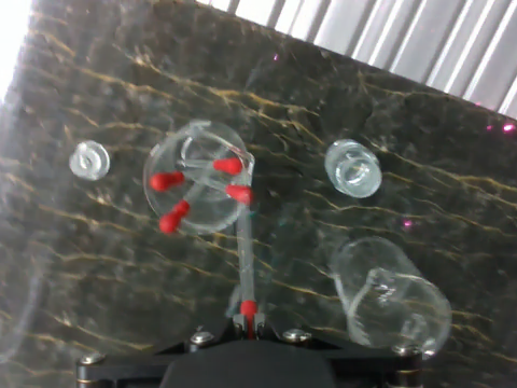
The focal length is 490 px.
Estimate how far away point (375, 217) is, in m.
0.510
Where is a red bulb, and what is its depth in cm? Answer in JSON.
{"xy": [228, 165], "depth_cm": 40.4}
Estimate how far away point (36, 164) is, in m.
0.498
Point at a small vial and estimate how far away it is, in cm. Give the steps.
Pixel: (353, 170)
Edges: (335, 186), (370, 151)
Size in the image = √((370 − 335)² + (186 − 151)²) = 49 px
True size ≈ 4.5 cm
Depth = focal length × true size / size in the image = 490 × 4.5 / 49 = 45.0 cm
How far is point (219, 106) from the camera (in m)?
0.483
